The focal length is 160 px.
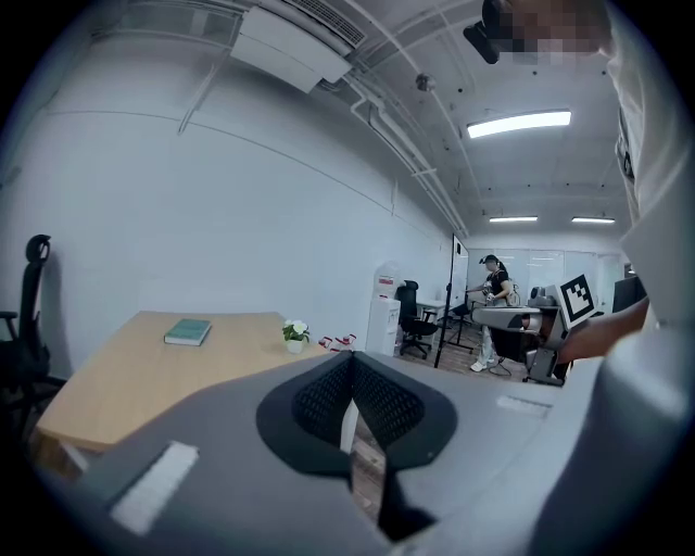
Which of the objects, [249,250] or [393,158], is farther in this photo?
[393,158]

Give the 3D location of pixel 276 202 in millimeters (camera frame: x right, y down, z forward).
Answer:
(-584, -595, 1195)

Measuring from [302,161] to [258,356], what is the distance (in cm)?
155.6

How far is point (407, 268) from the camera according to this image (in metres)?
2.711

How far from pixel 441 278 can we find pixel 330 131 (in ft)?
13.440

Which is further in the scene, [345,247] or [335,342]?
[345,247]

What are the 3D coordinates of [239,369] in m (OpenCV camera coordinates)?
(-0.376, 0.322, 0.457)

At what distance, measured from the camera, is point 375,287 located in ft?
6.862

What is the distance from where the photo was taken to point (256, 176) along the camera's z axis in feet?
3.469

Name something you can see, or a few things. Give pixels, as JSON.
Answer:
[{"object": "person", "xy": [497, 285]}]

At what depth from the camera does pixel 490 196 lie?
321.3 centimetres

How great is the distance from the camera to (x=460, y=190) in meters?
3.354

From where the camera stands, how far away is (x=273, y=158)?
111.5cm

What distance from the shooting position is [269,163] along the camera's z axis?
1.107 metres

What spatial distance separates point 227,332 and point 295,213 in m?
1.047

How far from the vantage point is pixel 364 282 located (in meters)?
1.979

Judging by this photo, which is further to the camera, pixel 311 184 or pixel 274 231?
pixel 311 184

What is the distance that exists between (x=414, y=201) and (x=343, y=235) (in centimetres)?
188.8
